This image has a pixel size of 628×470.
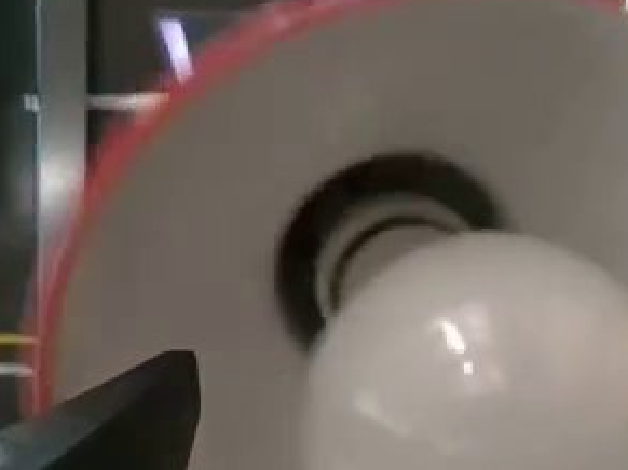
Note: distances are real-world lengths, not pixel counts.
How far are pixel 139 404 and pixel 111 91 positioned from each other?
3.151m

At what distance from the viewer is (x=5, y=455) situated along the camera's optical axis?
73 mm

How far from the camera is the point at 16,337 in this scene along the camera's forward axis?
9.998 ft

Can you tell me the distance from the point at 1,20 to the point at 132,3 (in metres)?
0.525

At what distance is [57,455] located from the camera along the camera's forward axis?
0.074 meters

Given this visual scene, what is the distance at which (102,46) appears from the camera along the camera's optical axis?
3.050m

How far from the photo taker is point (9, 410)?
3115 mm

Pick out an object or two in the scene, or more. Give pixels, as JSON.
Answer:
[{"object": "shade", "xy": [229, 192]}, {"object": "white lightbulb", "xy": [497, 410]}]

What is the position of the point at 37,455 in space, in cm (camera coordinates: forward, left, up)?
(7.3, 2.8, -2.3)

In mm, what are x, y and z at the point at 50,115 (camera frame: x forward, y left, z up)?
(3043, 1076, 493)

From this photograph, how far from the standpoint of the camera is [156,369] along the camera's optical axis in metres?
0.099

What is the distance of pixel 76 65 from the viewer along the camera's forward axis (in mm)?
3027

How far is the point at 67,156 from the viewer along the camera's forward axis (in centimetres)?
305.1
